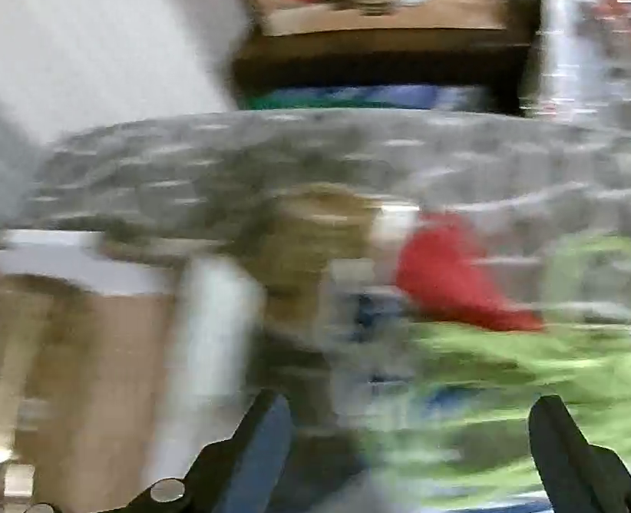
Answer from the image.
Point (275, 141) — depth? Maybe 28.6 cm.
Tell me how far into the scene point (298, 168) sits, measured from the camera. Around 27.0 cm.
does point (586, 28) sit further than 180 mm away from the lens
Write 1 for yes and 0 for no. 1
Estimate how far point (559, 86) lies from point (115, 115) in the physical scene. About 47.4 cm.
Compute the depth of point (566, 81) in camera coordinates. Maybe 40.9 cm.
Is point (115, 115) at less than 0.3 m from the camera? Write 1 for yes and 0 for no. 0
